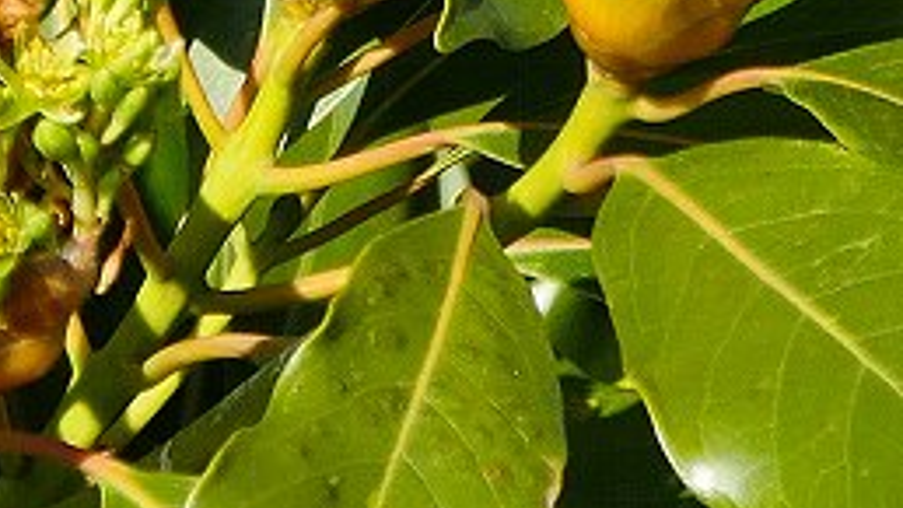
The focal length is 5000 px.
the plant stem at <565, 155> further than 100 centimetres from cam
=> No.
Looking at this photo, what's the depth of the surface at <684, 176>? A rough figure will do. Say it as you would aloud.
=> Forty-four centimetres.
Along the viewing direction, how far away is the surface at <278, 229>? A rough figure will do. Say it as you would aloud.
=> Fifty centimetres.
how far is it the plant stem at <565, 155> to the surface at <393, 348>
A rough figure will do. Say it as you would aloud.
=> Three centimetres.
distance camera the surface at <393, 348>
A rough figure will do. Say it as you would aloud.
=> Forty-three centimetres.
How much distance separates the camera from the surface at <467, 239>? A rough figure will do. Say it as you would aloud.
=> Forty-four centimetres.
